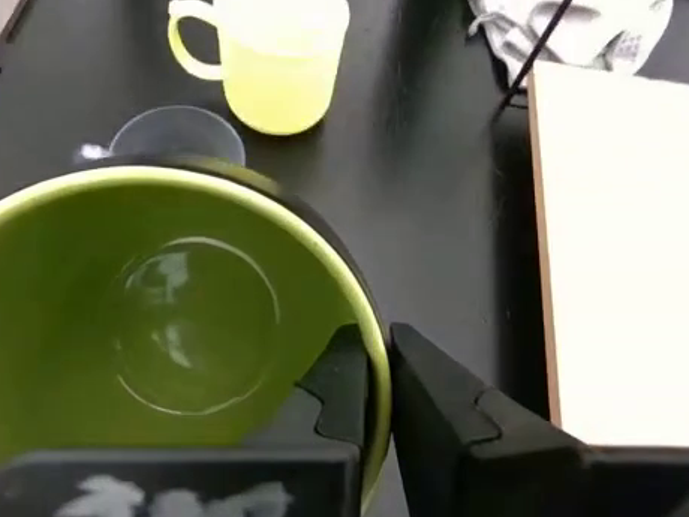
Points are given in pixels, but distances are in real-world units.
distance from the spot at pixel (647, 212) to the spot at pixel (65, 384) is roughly 36 cm
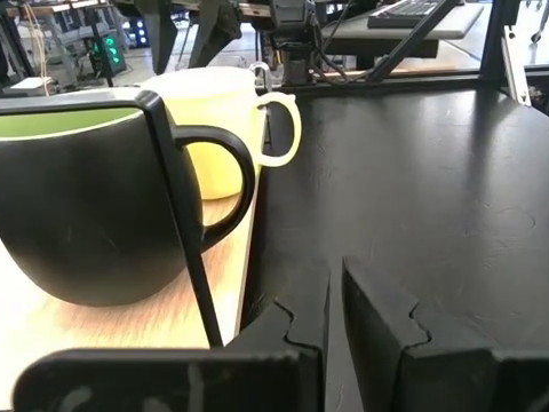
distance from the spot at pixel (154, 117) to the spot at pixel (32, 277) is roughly 14 cm
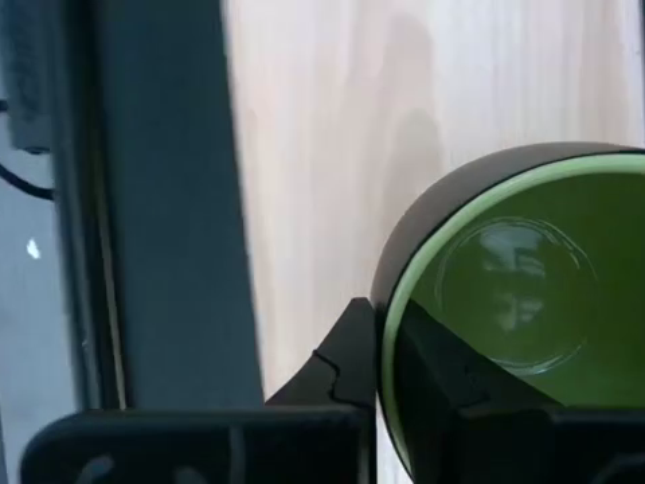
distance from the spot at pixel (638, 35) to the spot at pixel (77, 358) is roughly 38 cm
